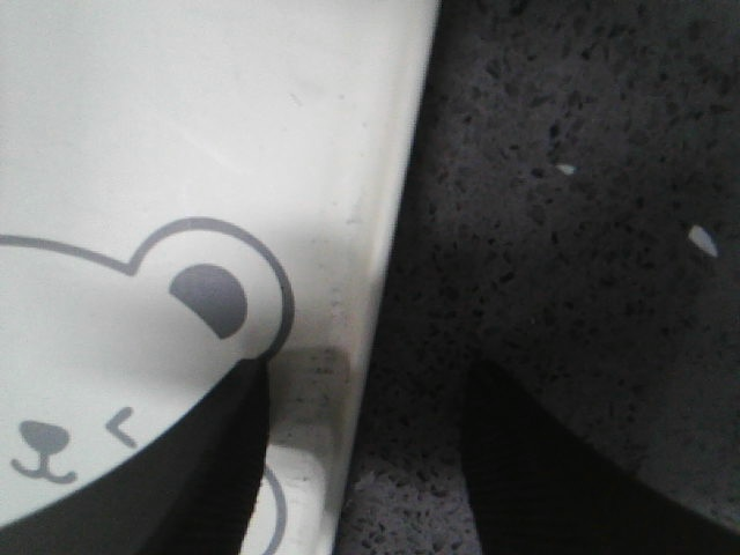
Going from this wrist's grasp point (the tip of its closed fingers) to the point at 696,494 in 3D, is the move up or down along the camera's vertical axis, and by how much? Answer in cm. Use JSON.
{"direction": "down", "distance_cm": 2.0}

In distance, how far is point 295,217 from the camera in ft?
0.37

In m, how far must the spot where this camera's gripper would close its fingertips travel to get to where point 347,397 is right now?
0.006

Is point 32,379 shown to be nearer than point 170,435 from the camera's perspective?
No

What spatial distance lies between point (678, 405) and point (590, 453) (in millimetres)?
46

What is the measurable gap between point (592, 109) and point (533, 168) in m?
0.01

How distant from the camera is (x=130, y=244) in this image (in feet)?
0.39

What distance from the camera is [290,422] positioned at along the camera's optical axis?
12.5cm

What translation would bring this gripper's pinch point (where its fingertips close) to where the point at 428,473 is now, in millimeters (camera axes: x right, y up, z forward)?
(13, -18, 7)

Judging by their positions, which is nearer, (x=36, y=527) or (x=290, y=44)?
(x=36, y=527)

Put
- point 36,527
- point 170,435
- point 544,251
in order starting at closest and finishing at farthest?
1. point 36,527
2. point 170,435
3. point 544,251

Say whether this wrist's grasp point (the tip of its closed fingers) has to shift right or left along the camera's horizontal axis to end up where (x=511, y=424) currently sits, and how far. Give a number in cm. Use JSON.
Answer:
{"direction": "right", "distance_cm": 2.2}

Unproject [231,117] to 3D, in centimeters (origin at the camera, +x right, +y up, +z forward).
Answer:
(-2.6, 2.6, 10.7)

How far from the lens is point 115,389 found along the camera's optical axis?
5.07 inches

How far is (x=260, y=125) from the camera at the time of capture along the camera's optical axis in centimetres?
10.7

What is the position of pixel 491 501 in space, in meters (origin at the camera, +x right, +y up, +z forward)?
(0.021, -0.042, 0.099)

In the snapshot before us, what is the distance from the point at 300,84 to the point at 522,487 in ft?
0.25

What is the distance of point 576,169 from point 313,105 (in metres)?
0.05

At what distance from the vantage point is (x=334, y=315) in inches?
4.66

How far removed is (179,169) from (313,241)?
0.096 ft

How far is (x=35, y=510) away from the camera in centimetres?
13.8

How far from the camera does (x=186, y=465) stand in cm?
7.7

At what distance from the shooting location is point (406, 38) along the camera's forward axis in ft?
0.33

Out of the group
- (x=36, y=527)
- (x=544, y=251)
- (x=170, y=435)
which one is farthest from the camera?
(x=544, y=251)

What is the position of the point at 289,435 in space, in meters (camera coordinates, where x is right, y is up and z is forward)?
(-0.017, -0.039, 0.126)
